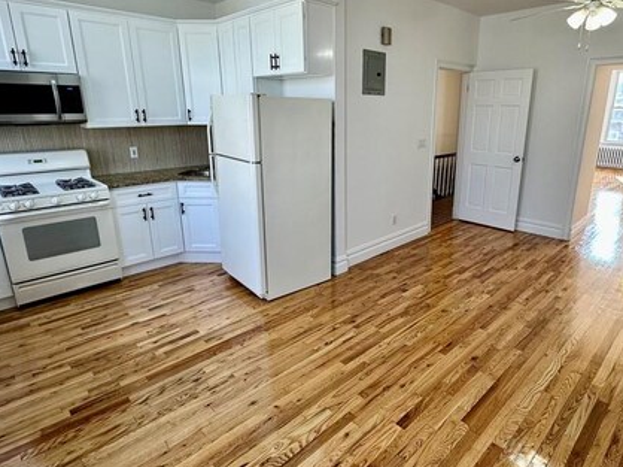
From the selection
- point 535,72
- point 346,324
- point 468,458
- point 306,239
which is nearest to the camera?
point 468,458

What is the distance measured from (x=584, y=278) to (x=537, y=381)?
1.81 meters

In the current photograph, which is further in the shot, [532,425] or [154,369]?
[154,369]

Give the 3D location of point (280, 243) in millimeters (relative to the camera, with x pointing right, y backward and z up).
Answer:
(-229, -3263, -74)

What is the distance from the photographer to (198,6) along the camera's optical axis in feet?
13.9

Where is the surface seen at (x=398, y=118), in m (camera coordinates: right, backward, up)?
(0.96, -3.93, 1.25)

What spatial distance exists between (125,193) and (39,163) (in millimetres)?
743

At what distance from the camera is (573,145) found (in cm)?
406

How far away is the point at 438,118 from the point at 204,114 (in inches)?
165

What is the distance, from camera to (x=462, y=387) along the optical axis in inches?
86.5

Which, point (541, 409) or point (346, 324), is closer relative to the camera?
point (541, 409)

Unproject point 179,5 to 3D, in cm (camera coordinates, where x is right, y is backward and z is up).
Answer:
(-138, -410, 246)

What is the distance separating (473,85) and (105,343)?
481cm

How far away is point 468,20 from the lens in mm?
4348

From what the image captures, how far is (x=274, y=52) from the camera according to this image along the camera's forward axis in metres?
3.23

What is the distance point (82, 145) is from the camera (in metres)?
3.89

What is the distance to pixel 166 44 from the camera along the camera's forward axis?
150 inches

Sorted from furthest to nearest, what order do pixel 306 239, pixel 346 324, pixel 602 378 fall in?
pixel 306 239, pixel 346 324, pixel 602 378

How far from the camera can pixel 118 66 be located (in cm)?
364

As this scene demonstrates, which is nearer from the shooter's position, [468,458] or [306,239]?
[468,458]

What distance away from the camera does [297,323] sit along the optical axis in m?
2.96

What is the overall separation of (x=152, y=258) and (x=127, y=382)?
5.54 ft

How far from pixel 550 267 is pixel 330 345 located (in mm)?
2541
